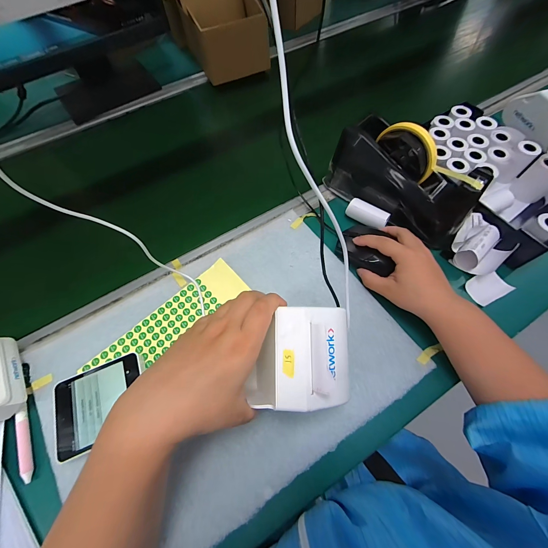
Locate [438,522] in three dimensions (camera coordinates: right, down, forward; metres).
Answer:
(0.121, 0.182, 0.194)

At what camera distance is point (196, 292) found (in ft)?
1.20

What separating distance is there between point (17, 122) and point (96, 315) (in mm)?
503

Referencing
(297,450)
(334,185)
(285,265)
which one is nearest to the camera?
(297,450)

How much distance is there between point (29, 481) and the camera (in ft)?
0.91

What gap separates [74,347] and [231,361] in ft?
0.89

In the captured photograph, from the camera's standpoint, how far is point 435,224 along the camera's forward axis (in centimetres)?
35.9

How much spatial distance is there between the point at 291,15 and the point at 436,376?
85.2 centimetres

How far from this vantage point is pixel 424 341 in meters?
0.33

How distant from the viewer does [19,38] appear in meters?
0.47

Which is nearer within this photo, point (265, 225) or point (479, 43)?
point (265, 225)

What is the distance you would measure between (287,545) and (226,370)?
15.7 centimetres

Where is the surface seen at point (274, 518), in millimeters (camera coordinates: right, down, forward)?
(0, 244, 263)

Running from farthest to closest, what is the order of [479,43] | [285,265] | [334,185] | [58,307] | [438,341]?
[479,43]
[58,307]
[334,185]
[285,265]
[438,341]

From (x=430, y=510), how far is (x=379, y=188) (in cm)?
37.5

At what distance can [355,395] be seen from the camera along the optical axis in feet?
1.00

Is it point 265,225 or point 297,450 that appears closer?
point 297,450

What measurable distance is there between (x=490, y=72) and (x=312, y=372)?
1558 millimetres

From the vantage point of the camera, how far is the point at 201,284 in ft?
1.22

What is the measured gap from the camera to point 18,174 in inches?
21.75

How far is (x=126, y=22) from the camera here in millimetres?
533

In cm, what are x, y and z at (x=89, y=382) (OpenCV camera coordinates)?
(-21.2, 12.4, 30.3)
